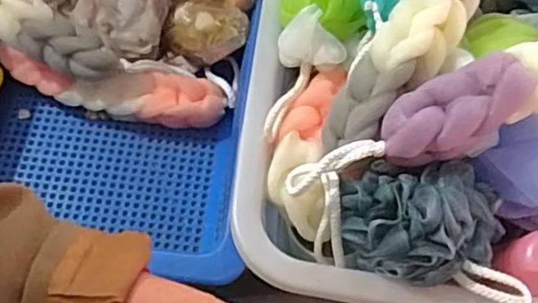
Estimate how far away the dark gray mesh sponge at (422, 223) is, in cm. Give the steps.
Edge pixels: (341, 231), (504, 231)
True size ~ 12.6 cm
Size in pixels = 504 - 341 = 163 px
Focal length ~ 610 px
Depth = focal length * true size / size in pixels = 610 * 12.6 / 163 = 47.2 cm
